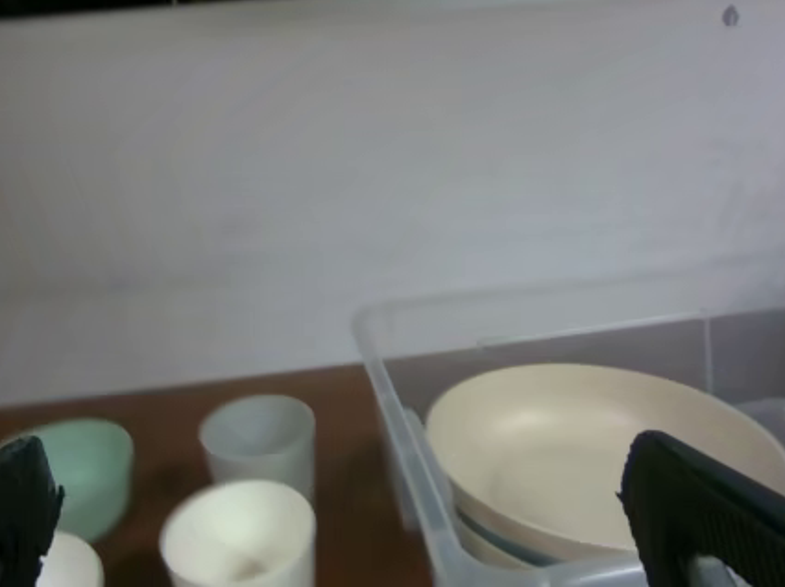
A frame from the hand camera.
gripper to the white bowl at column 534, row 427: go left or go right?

right

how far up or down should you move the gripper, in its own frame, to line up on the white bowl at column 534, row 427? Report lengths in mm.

239 millimeters down

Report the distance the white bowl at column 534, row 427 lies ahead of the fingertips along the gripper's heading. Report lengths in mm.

roughly 274 millimeters

